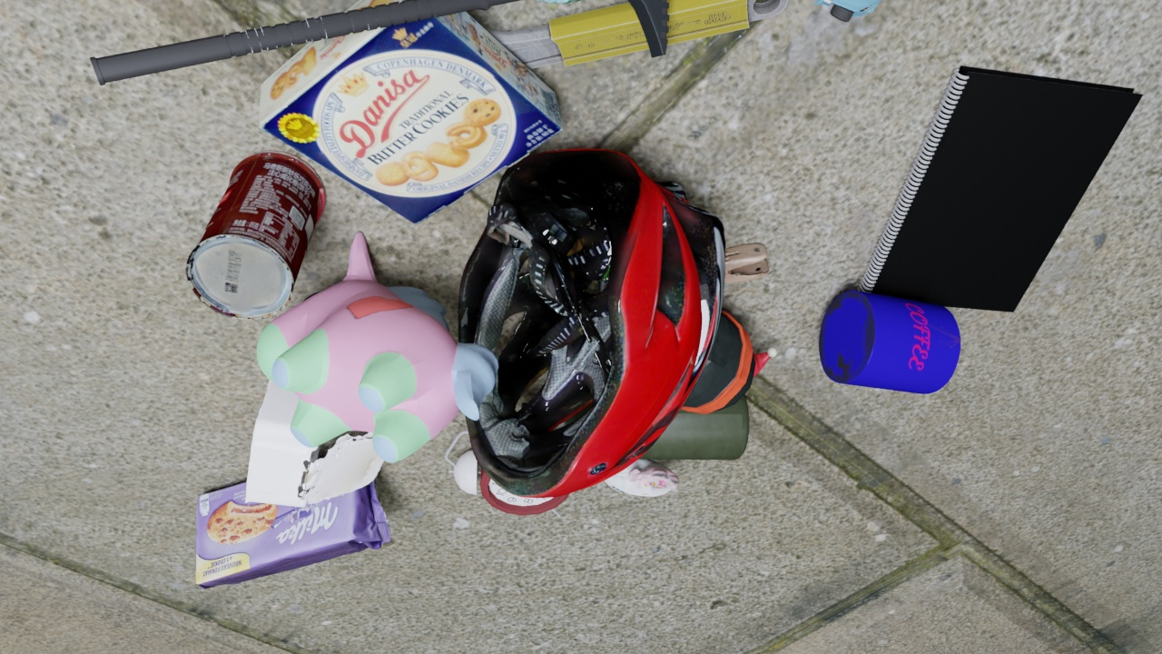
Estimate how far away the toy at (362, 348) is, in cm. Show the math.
Endpoints: (301, 302), (437, 435)
Real size ~ 14.0 cm
Size in the image = sqrt((437 - 301)**2 + (435 - 302)**2) = 190 px
Focal length ~ 830 px
Distance from the camera = focal length * real size / size in the image = 830 * 14.0 / 190 = 61.2 cm
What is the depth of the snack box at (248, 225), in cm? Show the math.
Endpoints: (298, 158), (221, 313)
Real size ~ 12.5 cm
Size in the image = sqrt((298 - 221)**2 + (313 - 158)**2) = 173 px
Distance from the camera = focal length * real size / size in the image = 830 * 12.5 / 173 = 60.0 cm
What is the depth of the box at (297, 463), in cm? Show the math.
Endpoints: (248, 463), (382, 463)
Real size ~ 12.1 cm
Size in the image = 382 - 248 = 134 px
Distance from the camera = focal length * real size / size in the image = 830 * 12.1 / 134 = 74.9 cm
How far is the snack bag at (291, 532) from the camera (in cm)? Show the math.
Endpoints: (196, 546), (380, 502)
Real size ~ 18.7 cm
Size in the image = sqrt((380 - 196)**2 + (546 - 502)**2) = 189 px
Distance from the camera = focal length * real size / size in the image = 830 * 18.7 / 189 = 82.1 cm
